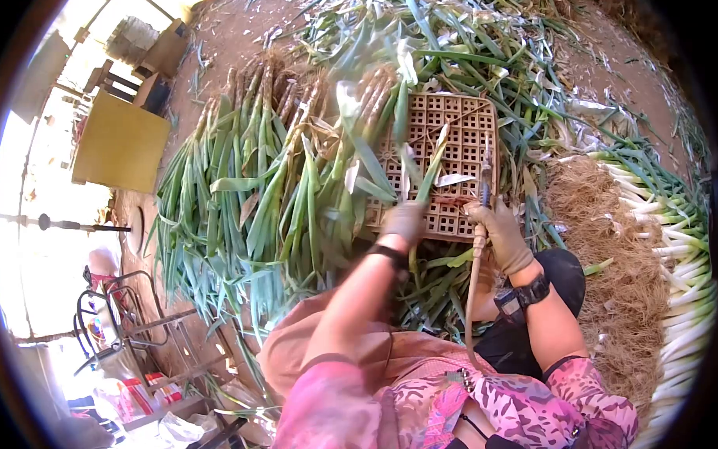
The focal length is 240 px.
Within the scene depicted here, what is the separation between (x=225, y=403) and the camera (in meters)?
0.960

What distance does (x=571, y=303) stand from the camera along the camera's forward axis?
11.17 inches

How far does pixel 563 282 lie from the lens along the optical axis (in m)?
0.284

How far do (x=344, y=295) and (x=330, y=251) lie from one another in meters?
0.266

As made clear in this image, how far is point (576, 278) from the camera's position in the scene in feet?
0.941

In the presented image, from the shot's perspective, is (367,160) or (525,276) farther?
(367,160)

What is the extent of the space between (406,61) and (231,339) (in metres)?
1.455

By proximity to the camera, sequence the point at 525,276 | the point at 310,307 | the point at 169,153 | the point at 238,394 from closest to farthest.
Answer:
the point at 525,276
the point at 310,307
the point at 238,394
the point at 169,153

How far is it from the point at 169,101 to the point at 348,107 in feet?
7.133

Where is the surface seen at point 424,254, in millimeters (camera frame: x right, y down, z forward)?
(222, 102, 794)

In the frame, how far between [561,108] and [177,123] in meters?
2.434

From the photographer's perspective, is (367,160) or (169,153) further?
(169,153)

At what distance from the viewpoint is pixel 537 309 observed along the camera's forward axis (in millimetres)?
281

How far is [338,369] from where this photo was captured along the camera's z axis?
23.8cm

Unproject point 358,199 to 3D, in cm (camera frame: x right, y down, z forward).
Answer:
(0.0, -6.3, 61.4)

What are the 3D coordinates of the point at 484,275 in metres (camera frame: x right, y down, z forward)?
(0.414, 0.168, 0.705)

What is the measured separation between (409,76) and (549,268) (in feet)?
1.977

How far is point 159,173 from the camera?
1311 millimetres

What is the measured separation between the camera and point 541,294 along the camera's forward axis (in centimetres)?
27.8

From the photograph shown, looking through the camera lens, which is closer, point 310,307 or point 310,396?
point 310,396

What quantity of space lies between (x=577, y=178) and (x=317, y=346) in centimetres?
94.3

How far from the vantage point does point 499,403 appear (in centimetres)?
17.2

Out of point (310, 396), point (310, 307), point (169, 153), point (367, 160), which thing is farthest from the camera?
point (169, 153)
